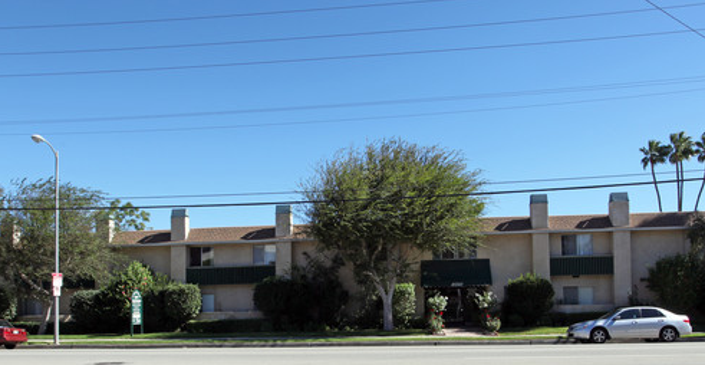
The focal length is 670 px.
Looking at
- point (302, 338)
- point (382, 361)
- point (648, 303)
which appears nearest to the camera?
point (382, 361)

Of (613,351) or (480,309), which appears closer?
(613,351)

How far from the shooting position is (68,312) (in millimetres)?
37944

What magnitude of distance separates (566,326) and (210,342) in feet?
56.0

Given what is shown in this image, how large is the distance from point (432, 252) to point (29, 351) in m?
19.3

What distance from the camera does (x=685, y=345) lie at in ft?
66.2

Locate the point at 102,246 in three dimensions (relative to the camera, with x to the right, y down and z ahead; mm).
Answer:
(-13437, 3432, 35045)

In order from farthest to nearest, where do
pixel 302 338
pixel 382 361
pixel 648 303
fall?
pixel 648 303, pixel 302 338, pixel 382 361

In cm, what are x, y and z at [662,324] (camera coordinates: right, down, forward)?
(1090, 499, 2399)

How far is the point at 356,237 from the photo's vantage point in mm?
31249

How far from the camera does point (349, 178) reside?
31.2m

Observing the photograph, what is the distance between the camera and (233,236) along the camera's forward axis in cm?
3780

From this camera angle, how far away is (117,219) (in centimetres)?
3903

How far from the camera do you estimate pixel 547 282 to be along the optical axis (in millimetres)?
33331

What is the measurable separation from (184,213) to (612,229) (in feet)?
75.7

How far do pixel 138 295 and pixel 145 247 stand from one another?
25.6ft

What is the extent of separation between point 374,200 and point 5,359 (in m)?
17.2

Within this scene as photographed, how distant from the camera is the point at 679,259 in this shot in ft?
105

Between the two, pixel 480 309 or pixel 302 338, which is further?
pixel 480 309

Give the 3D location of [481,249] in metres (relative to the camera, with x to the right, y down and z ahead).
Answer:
(6.88, 3.58, 35.97)

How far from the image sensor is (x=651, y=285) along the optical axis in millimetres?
33310

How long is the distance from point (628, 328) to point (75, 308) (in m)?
27.5

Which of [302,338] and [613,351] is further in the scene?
[302,338]
